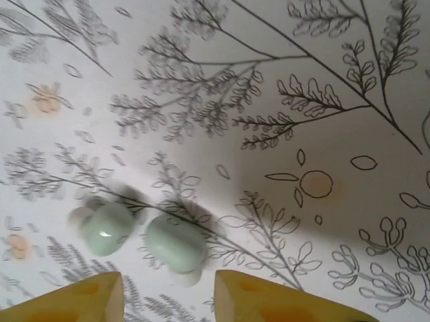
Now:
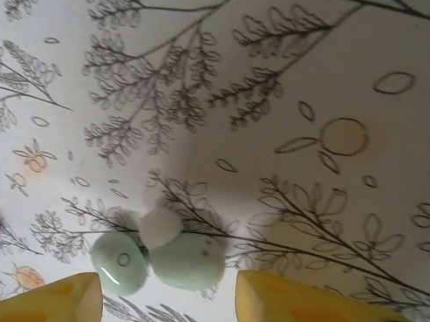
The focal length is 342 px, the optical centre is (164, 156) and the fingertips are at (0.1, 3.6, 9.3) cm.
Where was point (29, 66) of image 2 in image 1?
[88, 21]
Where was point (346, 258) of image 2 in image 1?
[277, 266]
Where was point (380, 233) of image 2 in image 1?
[308, 256]
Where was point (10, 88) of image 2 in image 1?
[57, 30]
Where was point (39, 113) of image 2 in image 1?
[76, 64]
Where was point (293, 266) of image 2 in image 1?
[236, 262]
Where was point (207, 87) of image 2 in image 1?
[238, 110]
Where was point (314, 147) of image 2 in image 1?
[294, 183]
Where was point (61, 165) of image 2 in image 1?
[73, 115]
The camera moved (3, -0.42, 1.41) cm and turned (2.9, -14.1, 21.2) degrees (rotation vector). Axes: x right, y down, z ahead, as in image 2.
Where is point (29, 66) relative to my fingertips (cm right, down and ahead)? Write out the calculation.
Same point in image 1: (88, 21)
Lens distortion: small
With the camera's turn undone = (88, 21) rotated by (-2.9, 14.1, -21.2) degrees = (134, 65)
Shift in x = 134 − 29 = 105 px
Pixels from centre = 134 − 164 = -30 px
Depth = (focal length × move right − pixels from centre × move ahead) / shift = (342 × 3 − (-30) × 1.41) / 105 = (1026 − (-42.3)) / 105 = 1068.3 / 105 = 10.2 cm
Right of the camera = (x − centre x) × depth / focal length = (29 − 164) × 10.2 / 342 = -4.0 cm
Down from the camera = (y − centre y) × depth / focal length = (66 − 156) × 10.2 / 342 = -2.7 cm
From the fingertips = (right, down, depth) − fingertips = (-4.0, -2.7, 10.2) − (0.1, 3.6, 9.3) = (-4.1, -6.3, 0.9) cm
Between the fingers? no
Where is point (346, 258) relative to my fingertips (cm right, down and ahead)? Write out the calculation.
Same point in image 1: (277, 266)
Lens distortion: small
With the camera's turn undone = (277, 266) rotated by (-2.9, 14.1, -21.2) degrees = (425, 229)
Shift in x = 425 − 346 = 79 px
Pixels from centre = 425 − 164 = 261 px
Depth = (focal length × move right − pixels from centre × move ahead) / shift = (342 × 3 − 261 × 1.41) / 79 = (1026 − 368.01) / 79 = 657.99 / 79 = 8.3 cm
Right of the camera = (x − centre x) × depth / focal length = (346 − 164) × 8.3 / 342 = 4.4 cm
Down from the camera = (y − centre y) × depth / focal length = (258 − 156) × 8.3 / 342 = 2.5 cm
From the fingertips = (right, down, depth) − fingertips = (4.4, 2.5, 8.3) − (0.1, 3.6, 9.3) = (4.3, -1.1, -1.0) cm
Between the fingers? maybe
